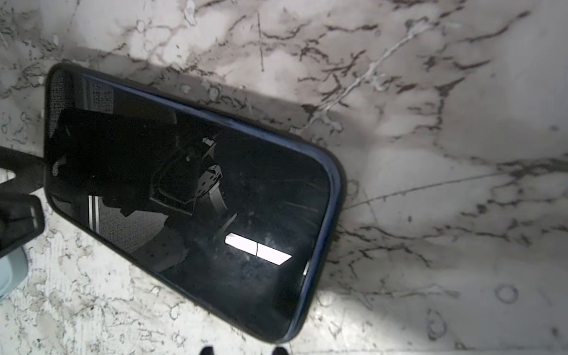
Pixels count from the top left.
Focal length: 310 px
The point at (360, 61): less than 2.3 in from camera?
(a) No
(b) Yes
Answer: (a)
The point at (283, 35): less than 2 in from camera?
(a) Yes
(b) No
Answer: (b)
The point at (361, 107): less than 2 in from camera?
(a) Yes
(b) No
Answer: (b)
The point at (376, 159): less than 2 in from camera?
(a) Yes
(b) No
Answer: (b)
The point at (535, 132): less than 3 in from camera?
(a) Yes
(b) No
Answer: (b)
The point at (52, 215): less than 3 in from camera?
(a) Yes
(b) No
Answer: (b)
